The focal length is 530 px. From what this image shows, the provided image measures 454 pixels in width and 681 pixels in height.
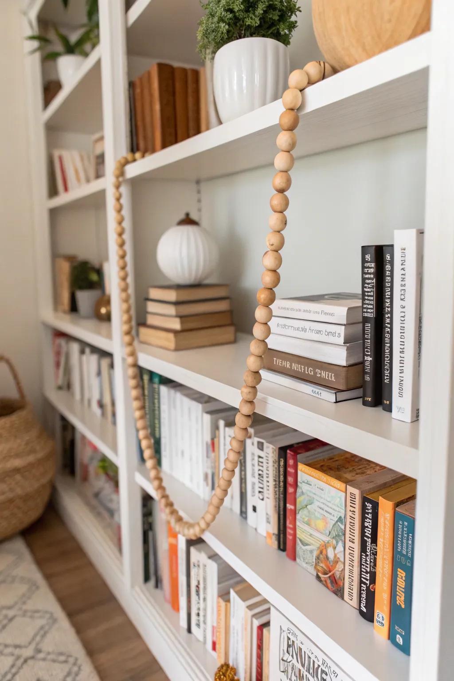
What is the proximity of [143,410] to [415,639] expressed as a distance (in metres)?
0.82

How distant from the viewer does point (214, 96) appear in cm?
97

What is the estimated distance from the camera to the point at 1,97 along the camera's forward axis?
206 centimetres

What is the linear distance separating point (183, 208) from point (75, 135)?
890 millimetres

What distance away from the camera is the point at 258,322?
79 cm

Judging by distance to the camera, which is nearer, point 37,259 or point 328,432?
point 328,432

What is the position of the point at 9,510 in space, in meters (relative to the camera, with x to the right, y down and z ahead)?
(-0.74, 0.58, 1.82)

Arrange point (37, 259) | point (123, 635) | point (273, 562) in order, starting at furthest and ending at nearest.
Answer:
point (37, 259), point (123, 635), point (273, 562)

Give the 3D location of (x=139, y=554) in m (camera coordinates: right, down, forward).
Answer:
(-0.25, 0.61, 1.50)

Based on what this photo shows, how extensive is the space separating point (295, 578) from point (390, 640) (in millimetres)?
192

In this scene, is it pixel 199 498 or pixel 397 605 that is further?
pixel 199 498

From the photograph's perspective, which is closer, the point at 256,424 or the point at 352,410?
the point at 352,410

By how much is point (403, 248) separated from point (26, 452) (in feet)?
5.17

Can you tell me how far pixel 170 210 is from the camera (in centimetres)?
150

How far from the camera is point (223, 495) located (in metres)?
0.95

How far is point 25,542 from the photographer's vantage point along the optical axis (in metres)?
1.93

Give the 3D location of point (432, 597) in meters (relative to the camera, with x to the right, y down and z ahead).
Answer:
(0.23, 0.28, 0.58)

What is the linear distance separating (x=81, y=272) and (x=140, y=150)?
795mm

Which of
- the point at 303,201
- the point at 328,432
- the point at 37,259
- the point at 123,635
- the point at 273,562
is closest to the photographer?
the point at 328,432

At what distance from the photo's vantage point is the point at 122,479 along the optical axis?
1.48 meters

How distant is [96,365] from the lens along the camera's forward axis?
6.04ft

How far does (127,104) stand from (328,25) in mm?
761

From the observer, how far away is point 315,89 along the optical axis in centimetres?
69
